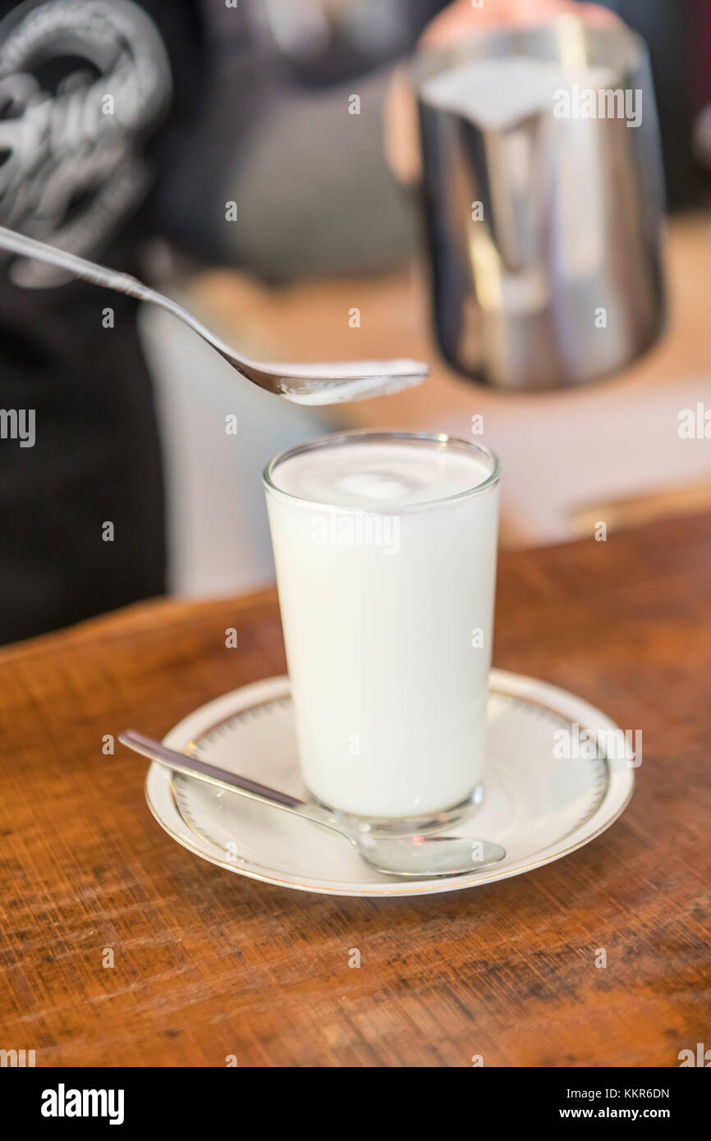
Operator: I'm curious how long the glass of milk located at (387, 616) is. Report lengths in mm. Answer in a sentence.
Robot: The longest side of the glass of milk located at (387, 616) is approximately 109 millimeters.
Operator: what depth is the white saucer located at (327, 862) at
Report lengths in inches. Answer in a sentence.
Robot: From the viewpoint of this photo, the white saucer located at (327, 862) is 19.9 inches away.
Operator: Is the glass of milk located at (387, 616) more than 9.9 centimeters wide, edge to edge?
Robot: no
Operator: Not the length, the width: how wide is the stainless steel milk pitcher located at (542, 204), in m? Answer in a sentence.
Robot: The real-world width of the stainless steel milk pitcher located at (542, 204) is close to 0.091 meters.
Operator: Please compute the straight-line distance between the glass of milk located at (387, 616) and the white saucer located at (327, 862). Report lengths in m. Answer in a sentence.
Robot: A straight line from the glass of milk located at (387, 616) to the white saucer located at (327, 862) would be 0.070 meters long.
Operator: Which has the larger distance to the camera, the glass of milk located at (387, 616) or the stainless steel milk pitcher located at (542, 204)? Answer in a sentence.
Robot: Ranking the glass of milk located at (387, 616) and the stainless steel milk pitcher located at (542, 204) by depth, the farther comes out as the stainless steel milk pitcher.
